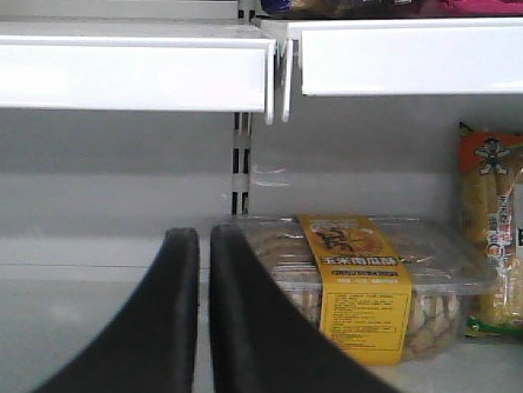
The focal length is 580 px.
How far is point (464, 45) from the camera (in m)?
0.24
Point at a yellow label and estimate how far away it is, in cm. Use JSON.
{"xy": [367, 295], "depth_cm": 48.3}
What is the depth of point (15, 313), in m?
0.60
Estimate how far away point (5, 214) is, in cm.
65.4
